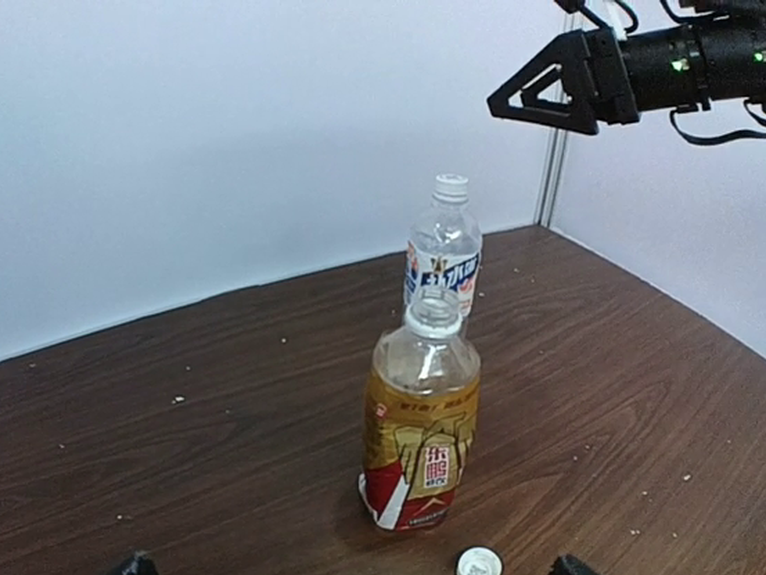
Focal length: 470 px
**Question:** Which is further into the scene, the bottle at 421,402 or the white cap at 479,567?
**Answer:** The white cap, it's more distant.

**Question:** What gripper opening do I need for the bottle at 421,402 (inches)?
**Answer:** Around 2.7 inches, I'd say.

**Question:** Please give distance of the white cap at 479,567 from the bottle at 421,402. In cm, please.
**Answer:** That's roughly 14.1 centimeters.

